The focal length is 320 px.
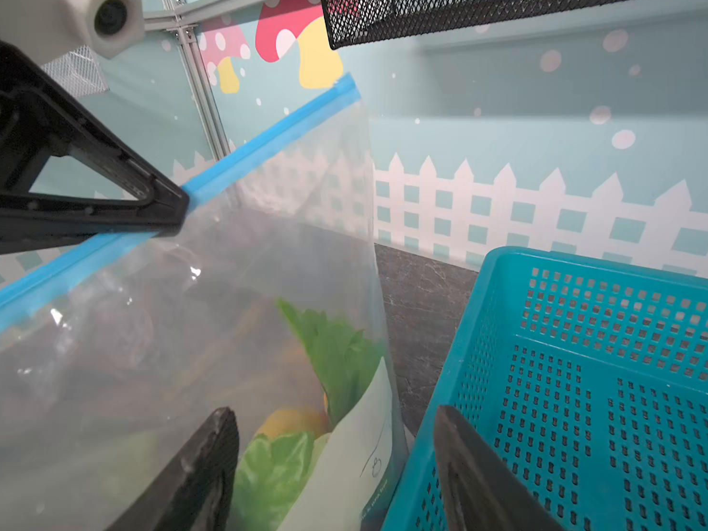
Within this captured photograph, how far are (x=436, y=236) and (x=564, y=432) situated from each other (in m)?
0.34

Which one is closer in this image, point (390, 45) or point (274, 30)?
point (390, 45)

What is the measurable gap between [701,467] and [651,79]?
353mm

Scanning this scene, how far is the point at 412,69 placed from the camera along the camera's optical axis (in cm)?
47.9

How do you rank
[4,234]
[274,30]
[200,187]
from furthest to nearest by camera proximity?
[274,30] > [200,187] > [4,234]

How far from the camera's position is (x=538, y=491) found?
30.3 cm

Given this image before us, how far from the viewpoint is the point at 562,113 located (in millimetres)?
409

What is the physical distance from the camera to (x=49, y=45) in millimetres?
137

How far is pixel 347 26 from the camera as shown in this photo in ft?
1.07

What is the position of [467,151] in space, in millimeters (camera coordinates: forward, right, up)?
(496, 172, 165)

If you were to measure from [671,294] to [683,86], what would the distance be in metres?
0.20

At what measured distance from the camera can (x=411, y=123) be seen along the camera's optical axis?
0.52 metres

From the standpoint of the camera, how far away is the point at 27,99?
0.350ft

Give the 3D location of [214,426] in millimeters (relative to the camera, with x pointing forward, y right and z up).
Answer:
(81, -36, -38)

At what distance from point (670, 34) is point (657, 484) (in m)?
0.40

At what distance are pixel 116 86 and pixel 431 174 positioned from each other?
65.2cm

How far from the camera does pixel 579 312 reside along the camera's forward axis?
1.262ft

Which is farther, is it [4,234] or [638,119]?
[638,119]

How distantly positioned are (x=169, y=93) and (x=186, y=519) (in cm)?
85.3

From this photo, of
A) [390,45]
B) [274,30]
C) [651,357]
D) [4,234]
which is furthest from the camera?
[274,30]

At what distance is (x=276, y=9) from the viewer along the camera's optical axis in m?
0.55

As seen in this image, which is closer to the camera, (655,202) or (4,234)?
(4,234)

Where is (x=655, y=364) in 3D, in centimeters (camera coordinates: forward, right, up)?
(36.6, 31.6, -9.6)
